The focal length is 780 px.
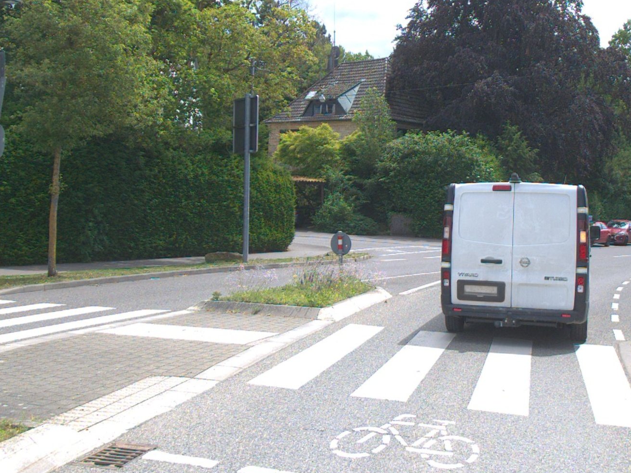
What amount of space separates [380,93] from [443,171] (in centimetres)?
1115

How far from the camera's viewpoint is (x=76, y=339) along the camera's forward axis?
9.10 meters

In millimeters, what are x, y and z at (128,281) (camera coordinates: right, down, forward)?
(-4032, 914, 17131)

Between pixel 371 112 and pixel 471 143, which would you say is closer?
pixel 471 143

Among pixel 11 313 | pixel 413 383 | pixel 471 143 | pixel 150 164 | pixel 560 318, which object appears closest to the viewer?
pixel 413 383

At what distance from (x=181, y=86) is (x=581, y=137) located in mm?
30655

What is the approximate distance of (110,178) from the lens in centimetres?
2225

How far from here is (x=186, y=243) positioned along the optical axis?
81.3 feet

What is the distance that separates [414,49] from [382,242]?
1858 centimetres

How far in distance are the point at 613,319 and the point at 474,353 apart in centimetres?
423

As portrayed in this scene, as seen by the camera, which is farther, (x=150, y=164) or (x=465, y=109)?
(x=465, y=109)

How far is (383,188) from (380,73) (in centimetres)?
1238

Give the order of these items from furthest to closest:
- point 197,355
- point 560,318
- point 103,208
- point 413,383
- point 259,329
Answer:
point 103,208 → point 259,329 → point 560,318 → point 197,355 → point 413,383

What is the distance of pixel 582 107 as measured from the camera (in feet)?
151

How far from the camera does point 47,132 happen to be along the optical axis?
1674 centimetres

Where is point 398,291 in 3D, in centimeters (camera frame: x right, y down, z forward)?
(162, 103, 1519)

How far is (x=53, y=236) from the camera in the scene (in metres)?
17.1

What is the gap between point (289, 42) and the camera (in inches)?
974

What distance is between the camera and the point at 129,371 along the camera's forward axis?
7.47 m

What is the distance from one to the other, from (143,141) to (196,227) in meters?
4.26

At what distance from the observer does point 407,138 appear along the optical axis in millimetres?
43379

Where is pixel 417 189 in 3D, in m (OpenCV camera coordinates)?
(5.59, -2.46, 42.57)

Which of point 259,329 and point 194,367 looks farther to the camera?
point 259,329
